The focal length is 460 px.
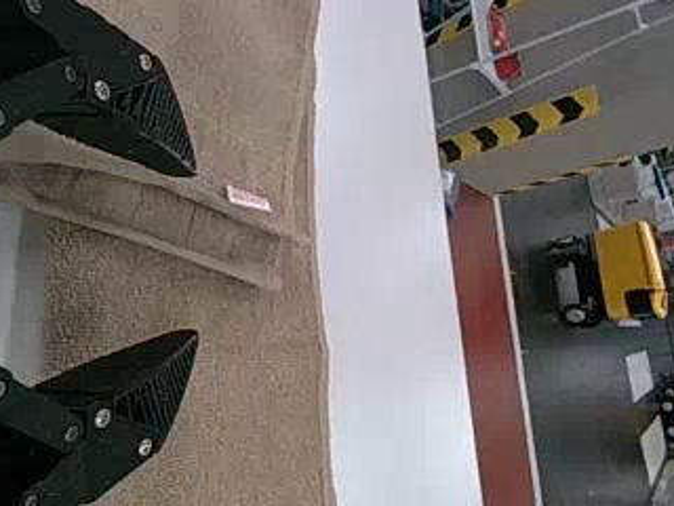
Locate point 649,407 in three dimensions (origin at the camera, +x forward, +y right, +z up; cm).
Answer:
(637.4, 456.1, -225.9)

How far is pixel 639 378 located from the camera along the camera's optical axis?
6120mm

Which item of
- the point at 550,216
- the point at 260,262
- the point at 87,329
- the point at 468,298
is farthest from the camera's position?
the point at 550,216

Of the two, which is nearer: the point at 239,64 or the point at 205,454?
the point at 205,454

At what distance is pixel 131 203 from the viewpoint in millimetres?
230

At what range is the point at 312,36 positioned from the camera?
334 mm

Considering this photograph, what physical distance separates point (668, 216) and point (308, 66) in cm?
1225.5

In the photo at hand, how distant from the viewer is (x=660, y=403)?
7.052 meters

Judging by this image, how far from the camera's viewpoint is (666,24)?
1.663 m

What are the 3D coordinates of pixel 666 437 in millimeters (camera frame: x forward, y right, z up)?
(6933, 5243, -2934)

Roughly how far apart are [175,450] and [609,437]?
5173 mm

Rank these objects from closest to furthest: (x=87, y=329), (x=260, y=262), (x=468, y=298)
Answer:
(x=87, y=329)
(x=260, y=262)
(x=468, y=298)

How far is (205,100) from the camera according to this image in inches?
10.64

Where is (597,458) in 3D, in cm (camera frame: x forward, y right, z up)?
(378.6, 223.6, -176.6)

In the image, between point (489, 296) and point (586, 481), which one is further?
point (586, 481)

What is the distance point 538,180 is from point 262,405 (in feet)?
8.964

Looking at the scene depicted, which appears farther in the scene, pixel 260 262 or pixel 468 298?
pixel 468 298

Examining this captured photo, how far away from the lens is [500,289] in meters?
2.795

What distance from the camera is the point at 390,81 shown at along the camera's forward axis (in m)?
0.478

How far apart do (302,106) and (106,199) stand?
152 millimetres

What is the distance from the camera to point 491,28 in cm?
191.0

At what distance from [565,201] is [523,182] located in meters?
2.463

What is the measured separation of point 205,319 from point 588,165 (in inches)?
106.39
